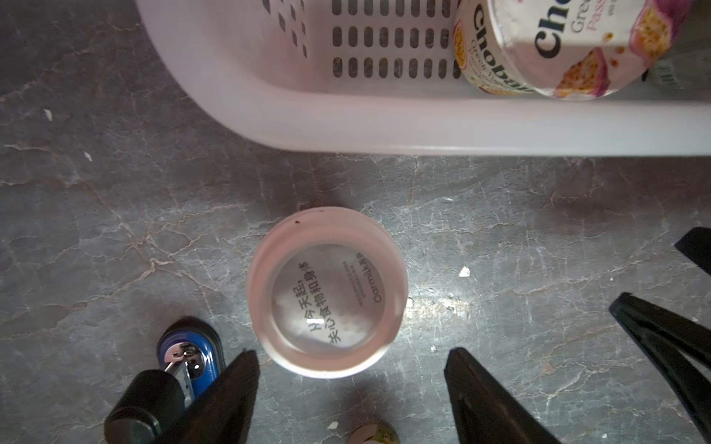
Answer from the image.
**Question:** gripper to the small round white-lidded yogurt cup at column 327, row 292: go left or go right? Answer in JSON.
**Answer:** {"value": "left"}

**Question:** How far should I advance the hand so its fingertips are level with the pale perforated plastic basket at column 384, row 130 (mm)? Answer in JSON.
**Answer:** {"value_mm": 7}

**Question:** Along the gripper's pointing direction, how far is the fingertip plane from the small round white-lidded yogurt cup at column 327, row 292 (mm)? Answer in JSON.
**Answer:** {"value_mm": 26}

